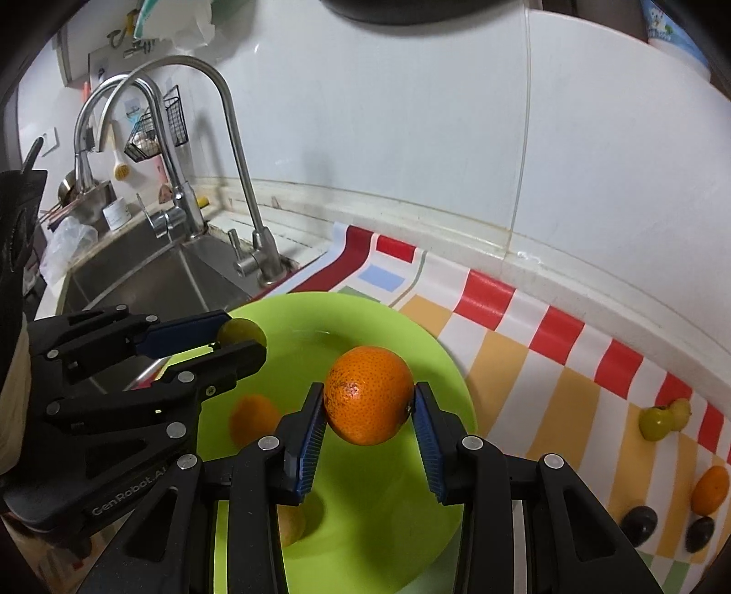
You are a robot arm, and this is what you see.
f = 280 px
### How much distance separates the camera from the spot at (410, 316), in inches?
9.0 inches

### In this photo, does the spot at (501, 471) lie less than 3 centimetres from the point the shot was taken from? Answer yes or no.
no

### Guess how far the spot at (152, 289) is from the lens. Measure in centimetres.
34.1 centimetres

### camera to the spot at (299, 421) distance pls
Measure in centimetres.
8.9 centimetres

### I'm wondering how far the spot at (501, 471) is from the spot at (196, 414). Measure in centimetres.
10.2 centimetres

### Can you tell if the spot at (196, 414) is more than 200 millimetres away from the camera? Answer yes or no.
no

